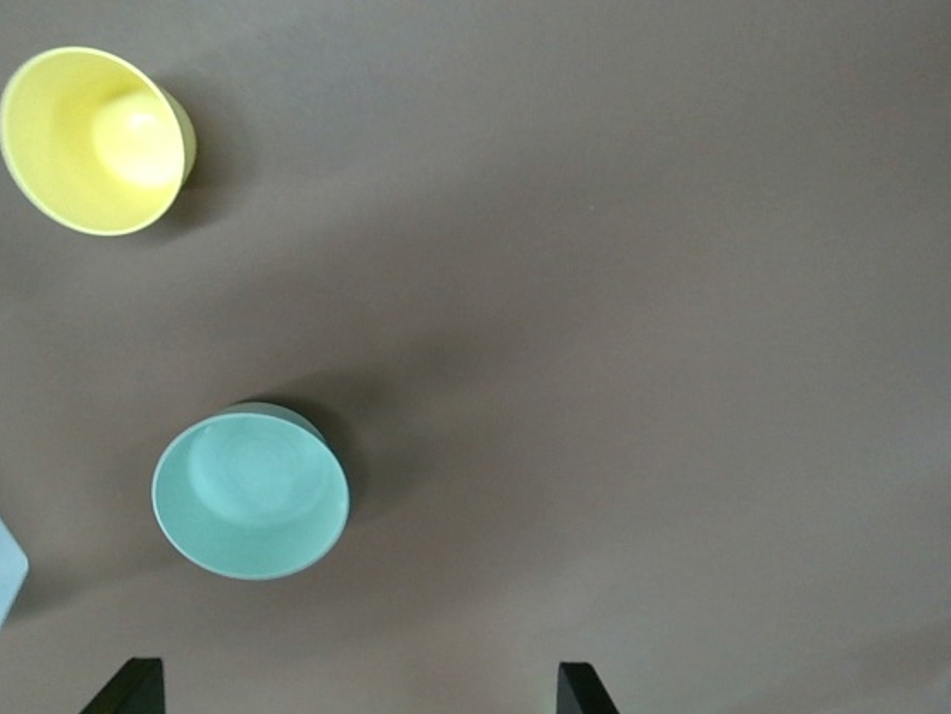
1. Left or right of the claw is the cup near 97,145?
Left
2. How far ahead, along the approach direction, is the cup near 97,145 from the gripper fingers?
21.6 cm
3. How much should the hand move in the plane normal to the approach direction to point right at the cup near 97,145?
Left by 15.9 cm; up by 19.5 cm
